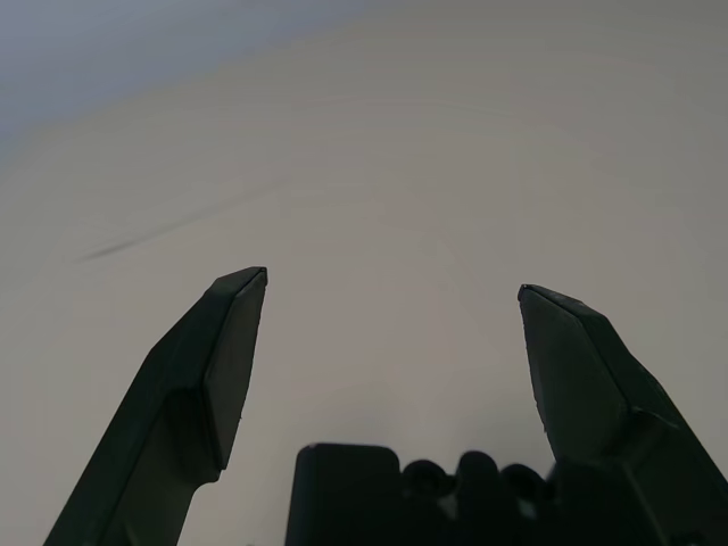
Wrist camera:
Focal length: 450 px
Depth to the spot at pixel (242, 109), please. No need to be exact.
57cm

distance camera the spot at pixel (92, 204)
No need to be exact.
48cm

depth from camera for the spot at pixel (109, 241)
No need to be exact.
40cm

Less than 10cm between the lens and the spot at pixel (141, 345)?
No

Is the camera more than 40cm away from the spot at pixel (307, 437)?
No

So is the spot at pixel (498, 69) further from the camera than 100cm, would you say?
No

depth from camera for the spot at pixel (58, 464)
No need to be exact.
23cm

